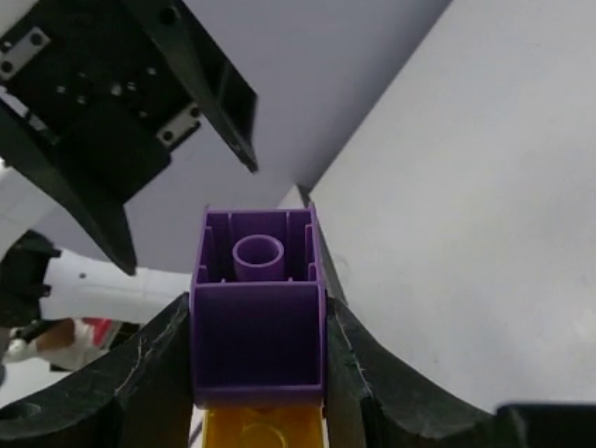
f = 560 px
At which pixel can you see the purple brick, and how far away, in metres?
column 256, row 324, 0.131m
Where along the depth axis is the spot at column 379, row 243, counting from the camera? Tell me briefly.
Close to 0.687m.
